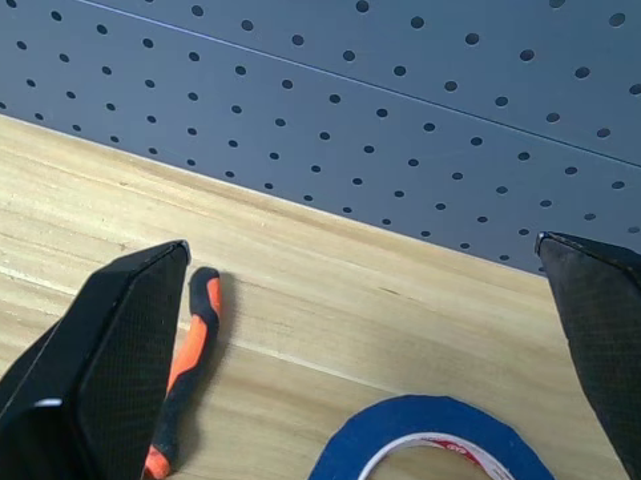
The range from the camera to the surface at (351, 403) is 25.4 cm.
From the surface at (351, 403) to the surface at (278, 119) it is 15.9 cm.
The Euclidean distance from the surface at (483, 452) to the surface at (536, 226) measures 14.6 cm.
